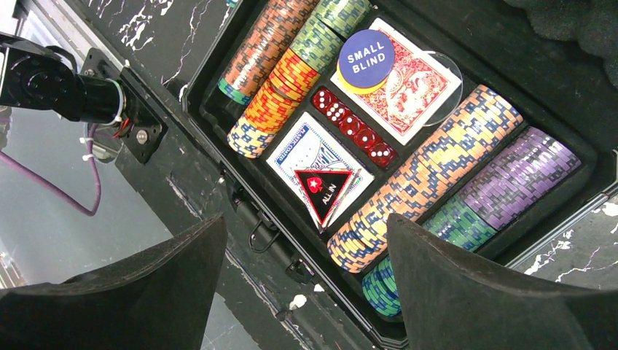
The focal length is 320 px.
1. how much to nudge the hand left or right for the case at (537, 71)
Something like 14.4 centimeters right.
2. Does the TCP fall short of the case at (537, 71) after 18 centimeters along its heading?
Nope
